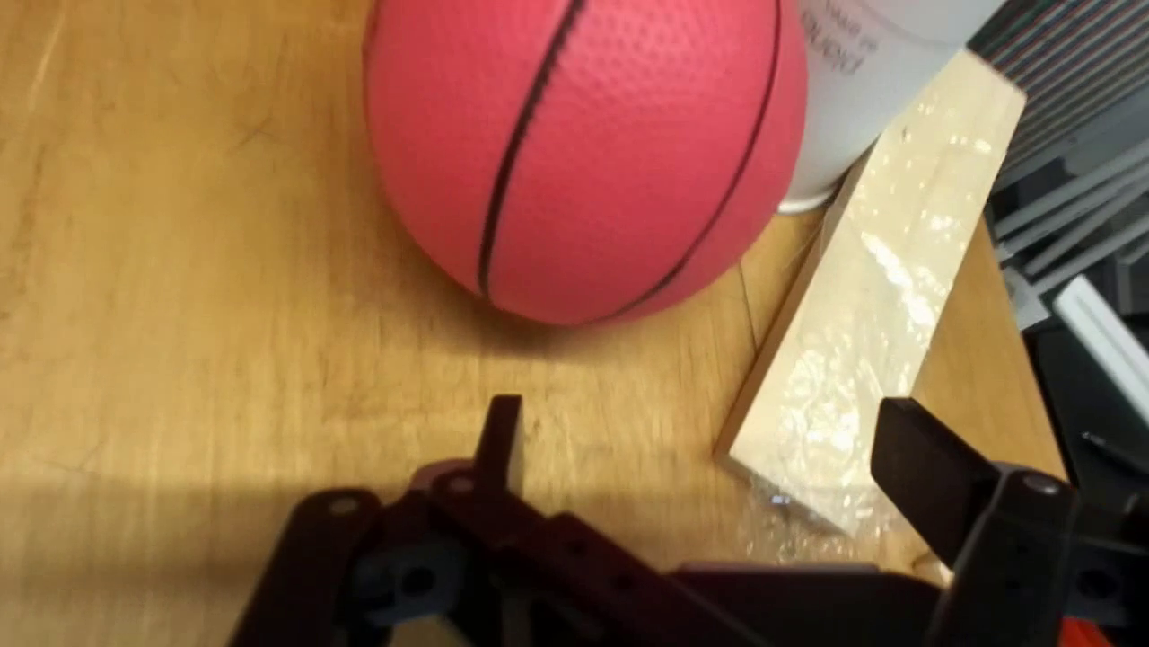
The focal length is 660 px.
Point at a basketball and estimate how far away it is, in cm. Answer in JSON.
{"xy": [584, 124], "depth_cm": 13.0}
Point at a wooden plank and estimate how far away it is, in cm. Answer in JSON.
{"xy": [839, 360], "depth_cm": 23.9}
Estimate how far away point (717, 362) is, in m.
0.244
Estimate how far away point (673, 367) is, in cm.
23.9
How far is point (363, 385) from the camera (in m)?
0.203
